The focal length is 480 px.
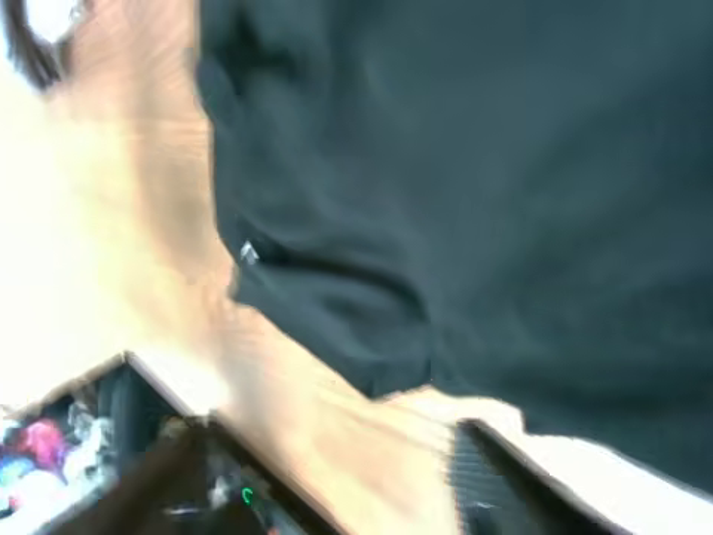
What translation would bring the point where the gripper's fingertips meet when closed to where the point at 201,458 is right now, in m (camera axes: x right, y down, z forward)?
(-0.021, -0.003, -0.016)

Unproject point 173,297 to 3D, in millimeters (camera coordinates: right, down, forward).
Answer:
(-213, 35, 548)

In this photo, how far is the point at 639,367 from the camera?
0.136m

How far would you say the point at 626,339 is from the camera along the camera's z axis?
5.42 inches

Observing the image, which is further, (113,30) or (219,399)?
(219,399)

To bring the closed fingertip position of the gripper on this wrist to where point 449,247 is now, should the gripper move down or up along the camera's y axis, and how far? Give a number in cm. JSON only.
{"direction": "up", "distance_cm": 4.2}

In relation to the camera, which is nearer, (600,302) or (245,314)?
(600,302)

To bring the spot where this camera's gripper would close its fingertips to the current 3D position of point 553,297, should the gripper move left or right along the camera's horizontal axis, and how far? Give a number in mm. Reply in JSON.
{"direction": "right", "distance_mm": 65}

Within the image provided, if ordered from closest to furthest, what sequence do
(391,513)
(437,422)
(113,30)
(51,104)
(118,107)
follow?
(437,422), (391,513), (113,30), (118,107), (51,104)

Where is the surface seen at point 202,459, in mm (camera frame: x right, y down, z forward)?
(-26, 33, 80)

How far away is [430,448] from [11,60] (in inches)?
21.67

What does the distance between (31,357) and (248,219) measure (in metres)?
0.775

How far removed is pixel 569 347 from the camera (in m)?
0.152

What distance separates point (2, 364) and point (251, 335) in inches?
25.20

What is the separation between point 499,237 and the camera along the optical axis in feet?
0.524

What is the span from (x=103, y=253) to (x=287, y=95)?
0.628 m

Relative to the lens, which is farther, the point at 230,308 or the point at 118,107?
the point at 118,107

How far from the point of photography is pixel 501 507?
0.065 metres

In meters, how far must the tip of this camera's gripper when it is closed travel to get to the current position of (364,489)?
0.307

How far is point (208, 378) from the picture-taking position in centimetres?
55.7

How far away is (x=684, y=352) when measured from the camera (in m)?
0.127

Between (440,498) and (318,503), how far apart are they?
0.184 meters

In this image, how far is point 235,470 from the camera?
522 mm

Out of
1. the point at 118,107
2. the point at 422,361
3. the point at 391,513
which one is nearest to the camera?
the point at 422,361

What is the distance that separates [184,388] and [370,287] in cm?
50.9

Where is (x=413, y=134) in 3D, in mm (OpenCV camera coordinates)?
(21, -49, 178)

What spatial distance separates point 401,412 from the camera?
0.987ft
